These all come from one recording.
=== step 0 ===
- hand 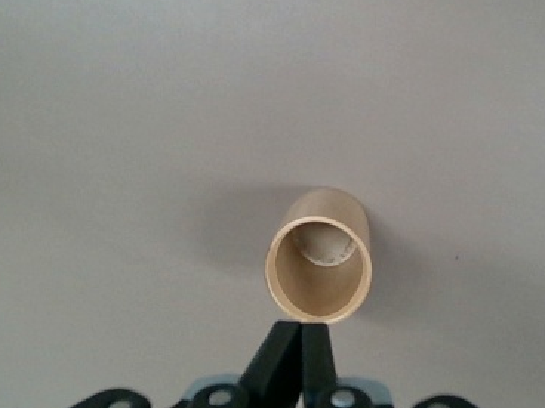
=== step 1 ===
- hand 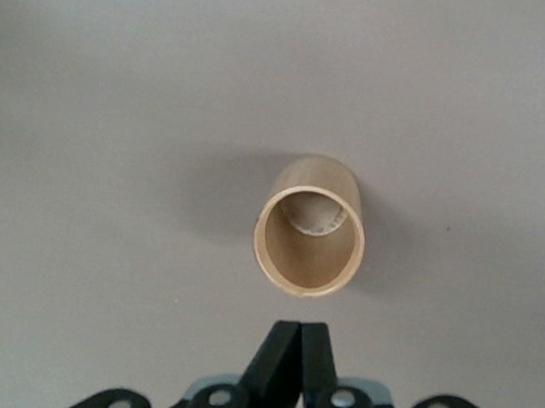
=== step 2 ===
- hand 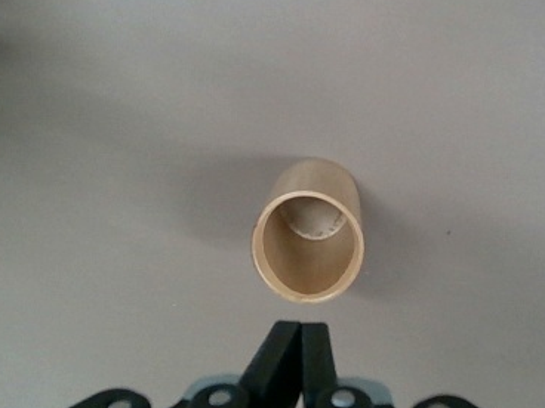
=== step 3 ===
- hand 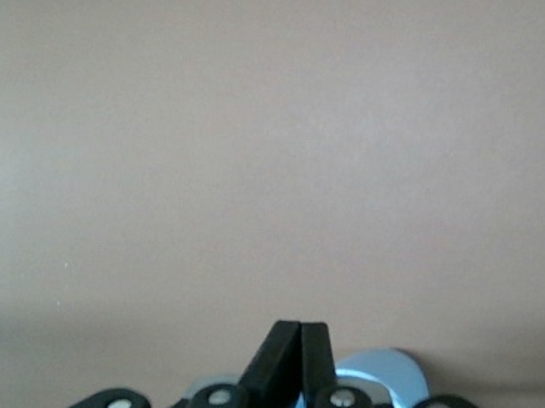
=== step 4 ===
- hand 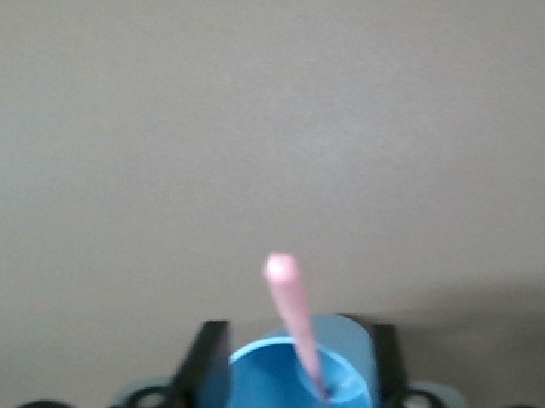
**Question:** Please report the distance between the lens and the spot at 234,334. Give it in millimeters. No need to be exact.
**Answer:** 373mm

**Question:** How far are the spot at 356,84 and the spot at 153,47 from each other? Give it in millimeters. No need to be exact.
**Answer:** 138mm

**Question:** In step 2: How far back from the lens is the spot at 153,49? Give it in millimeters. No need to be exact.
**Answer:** 512mm

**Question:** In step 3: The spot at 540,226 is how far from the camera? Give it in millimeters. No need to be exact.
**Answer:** 372mm

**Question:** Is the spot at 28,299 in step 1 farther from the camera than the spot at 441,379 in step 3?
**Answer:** Yes

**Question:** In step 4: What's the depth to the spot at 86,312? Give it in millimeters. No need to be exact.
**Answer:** 404mm

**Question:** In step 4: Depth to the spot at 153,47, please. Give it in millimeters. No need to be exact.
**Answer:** 381mm

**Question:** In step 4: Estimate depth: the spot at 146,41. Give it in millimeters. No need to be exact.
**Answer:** 382mm

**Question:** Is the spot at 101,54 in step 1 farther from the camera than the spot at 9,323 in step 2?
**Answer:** No

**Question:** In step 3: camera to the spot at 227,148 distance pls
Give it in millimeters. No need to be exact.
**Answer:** 468mm

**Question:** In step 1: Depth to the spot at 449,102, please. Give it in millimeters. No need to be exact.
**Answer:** 500mm

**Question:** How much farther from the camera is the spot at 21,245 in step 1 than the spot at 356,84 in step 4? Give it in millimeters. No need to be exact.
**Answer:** 248mm

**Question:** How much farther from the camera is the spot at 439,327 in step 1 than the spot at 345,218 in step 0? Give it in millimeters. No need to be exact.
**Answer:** 96mm

